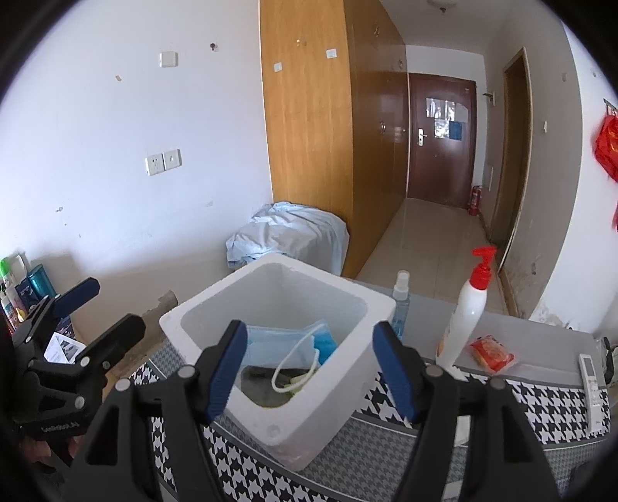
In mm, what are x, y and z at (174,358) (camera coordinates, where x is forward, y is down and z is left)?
(343, 169, 238)

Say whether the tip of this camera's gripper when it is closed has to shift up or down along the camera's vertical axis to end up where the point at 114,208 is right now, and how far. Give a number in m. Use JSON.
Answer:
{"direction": "up", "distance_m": 0.260}

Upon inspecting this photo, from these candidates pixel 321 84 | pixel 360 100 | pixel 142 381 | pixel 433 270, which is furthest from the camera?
pixel 433 270

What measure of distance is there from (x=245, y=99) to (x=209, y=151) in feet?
1.383

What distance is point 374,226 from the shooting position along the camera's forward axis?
6.370 ft

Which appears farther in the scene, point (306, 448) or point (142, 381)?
point (142, 381)

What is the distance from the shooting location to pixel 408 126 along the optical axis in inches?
111.82

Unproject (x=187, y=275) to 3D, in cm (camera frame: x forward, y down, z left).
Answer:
(114.0, 6.5, 64.7)

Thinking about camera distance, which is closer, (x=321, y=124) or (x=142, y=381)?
(x=142, y=381)

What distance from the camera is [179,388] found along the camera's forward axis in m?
0.062

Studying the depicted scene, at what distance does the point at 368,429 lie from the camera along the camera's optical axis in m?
0.242

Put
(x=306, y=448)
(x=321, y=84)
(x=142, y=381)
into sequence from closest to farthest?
(x=306, y=448) → (x=142, y=381) → (x=321, y=84)

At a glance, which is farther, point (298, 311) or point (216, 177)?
point (216, 177)

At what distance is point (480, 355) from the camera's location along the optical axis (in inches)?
11.39

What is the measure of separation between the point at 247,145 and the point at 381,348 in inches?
56.73

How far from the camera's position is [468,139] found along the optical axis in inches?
97.55

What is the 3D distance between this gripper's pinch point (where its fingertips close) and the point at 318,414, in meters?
0.073

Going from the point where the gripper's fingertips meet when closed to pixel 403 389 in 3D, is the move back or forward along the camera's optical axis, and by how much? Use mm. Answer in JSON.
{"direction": "back", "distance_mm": 57}

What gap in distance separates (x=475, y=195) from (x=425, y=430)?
12.014 feet

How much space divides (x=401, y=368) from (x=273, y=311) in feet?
0.827

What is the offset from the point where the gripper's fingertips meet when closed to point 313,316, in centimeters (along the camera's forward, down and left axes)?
(15.5, 2.8, -0.3)

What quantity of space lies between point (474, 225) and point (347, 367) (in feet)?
10.598

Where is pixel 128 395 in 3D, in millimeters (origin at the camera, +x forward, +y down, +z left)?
(53, 45, 62)

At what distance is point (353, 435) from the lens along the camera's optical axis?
23.6cm

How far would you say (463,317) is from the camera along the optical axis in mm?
251

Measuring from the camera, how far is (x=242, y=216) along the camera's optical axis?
1.400 m

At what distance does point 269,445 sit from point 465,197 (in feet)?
12.653
